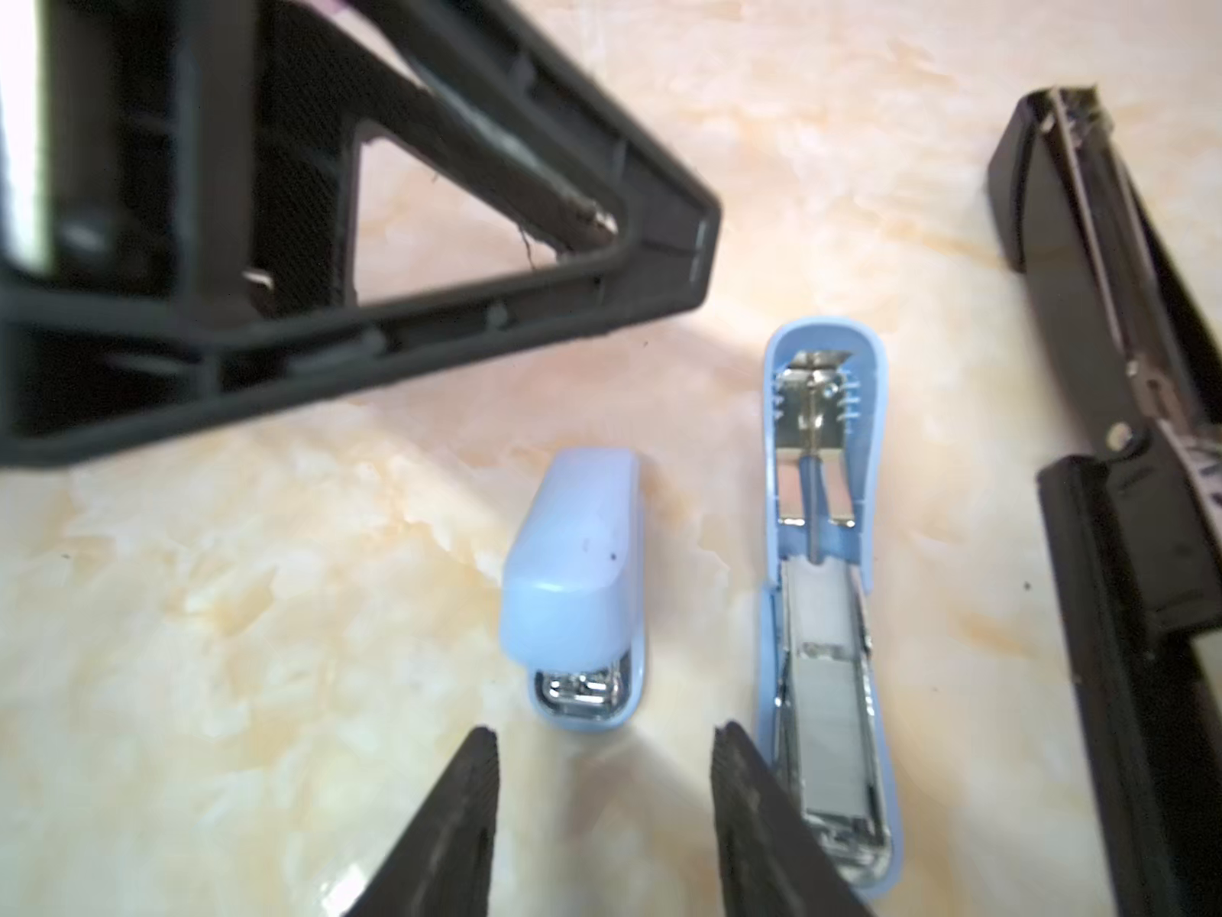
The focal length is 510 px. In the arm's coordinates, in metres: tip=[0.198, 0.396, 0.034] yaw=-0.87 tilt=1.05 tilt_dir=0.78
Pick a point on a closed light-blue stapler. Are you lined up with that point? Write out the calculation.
Closed light-blue stapler: at (579, 587)
Where the gripper would land, going straight down: (612, 765)
Gap right in the image ≈ 0.000 m
Gap up in the image ≈ 0.022 m
Image right, in the arm's axes = (cos(yaw), sin(yaw)) = (cos(-0.87), sin(-0.87)) = (0.645, -0.764)
Image up, in the arm's axes = (-sin(yaw), cos(yaw)) = (0.764, 0.645)
Move = gap right × image right + gap up × image up = 0.000 × (0.645, -0.764) + 0.022 × (0.764, 0.645) = (0.017, 0.014) m
Target = tip + move = (0.198, 0.396) + (0.017, 0.014) = (0.215, 0.410) m
Length of the move = √(0.017² + 0.014²) = 0.022 m
Lined up (within 0.02 m)? 0.022 ≥ 0.02, so no
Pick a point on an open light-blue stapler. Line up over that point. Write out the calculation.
Open light-blue stapler: at (819, 491)
Where the gripper would land, going straight down: (612, 765)
Gap right in the image ≈ 0.053 m
Gap up in the image ≈ 0.051 m
Image right, in the arm's axes = (cos(yaw), sin(yaw)) = (cos(-0.87), sin(-0.87)) = (0.645, -0.764)
Image up, in the arm's axes = (-sin(yaw), cos(yaw)) = (0.764, 0.645)
Move = gap right × image right + gap up × image up = 0.053 × (0.645, -0.764) + 0.051 × (0.764, 0.645) = (0.073, -0.008) m
Target = tip + move = (0.198, 0.396) + (0.073, -0.008) = (0.271, 0.388) m
Length of the move = √(0.073² + (-0.008)²) = 0.073 m
Already lined up (within 0.02 m)? 0.073 ≥ 0.02, so no
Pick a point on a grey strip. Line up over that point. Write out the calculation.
Grey strip: at (836, 715)
Where the gripper would land, going straight down: (612, 765)
Gap right in the image ≈ 0.048 m
Gap up in the image ≈ 0.007 m
Image right, in the arm's axes = (cos(yaw), sin(yaw)) = (cos(-0.87), sin(-0.87)) = (0.645, -0.764)
Image up, in the arm's axes = (-sin(yaw), cos(yaw)) = (0.764, 0.645)
Move = gap right × image right + gap up × image up = 0.048 × (0.645, -0.764) + 0.007 × (0.764, 0.645) = (0.036, -0.032) m
Target = tip + move = (0.198, 0.396) + (0.036, -0.032) = (0.234, 0.364) m
Length of the move = √(0.036² + (-0.032)²) = 0.048 m
Already lined up (within 0.02 m)? 0.048 ≥ 0.02, so no
